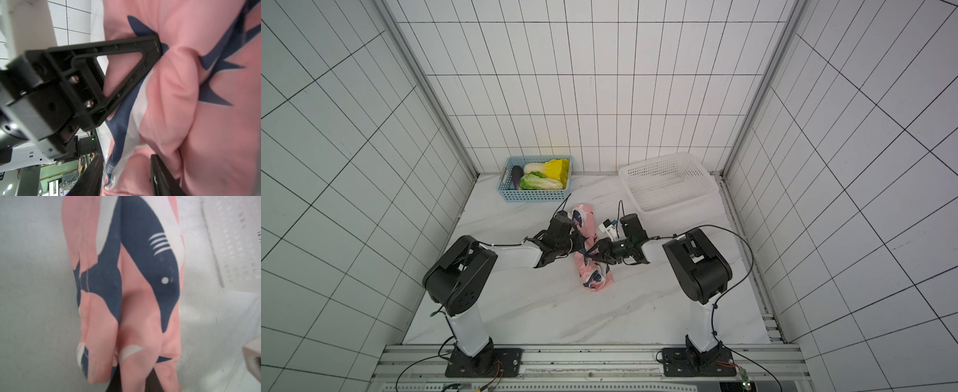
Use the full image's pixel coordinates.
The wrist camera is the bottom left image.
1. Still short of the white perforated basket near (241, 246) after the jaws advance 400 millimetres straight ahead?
No.
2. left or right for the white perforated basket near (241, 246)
Right.
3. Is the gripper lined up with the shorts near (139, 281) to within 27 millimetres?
No.
